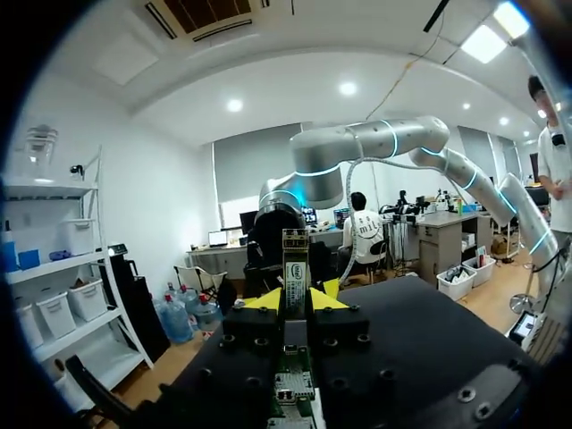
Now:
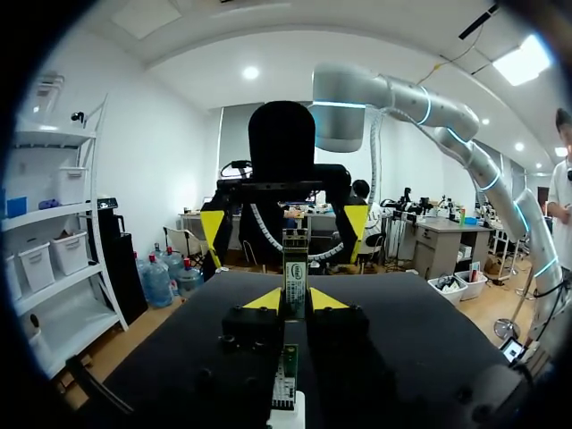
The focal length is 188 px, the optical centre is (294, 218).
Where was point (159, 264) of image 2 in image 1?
[176, 303]
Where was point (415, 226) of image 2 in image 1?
[415, 226]
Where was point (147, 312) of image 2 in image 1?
[170, 349]
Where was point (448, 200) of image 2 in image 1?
[444, 193]
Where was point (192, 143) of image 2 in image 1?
[189, 181]
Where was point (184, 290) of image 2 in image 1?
[203, 323]
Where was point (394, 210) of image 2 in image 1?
[393, 214]
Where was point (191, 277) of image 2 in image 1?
[209, 311]
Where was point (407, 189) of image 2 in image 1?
[403, 192]
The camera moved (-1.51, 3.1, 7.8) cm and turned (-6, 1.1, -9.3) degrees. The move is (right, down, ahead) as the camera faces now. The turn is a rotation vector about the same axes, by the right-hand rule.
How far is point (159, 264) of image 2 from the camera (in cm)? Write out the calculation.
In image 1: (176, 303)
Lens distortion: too large to triangulate
Estimated depth: about 134.2 cm
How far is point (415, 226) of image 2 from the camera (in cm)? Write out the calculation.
In image 1: (415, 226)
Lens distortion: too large to triangulate
Estimated depth: about 177.4 cm
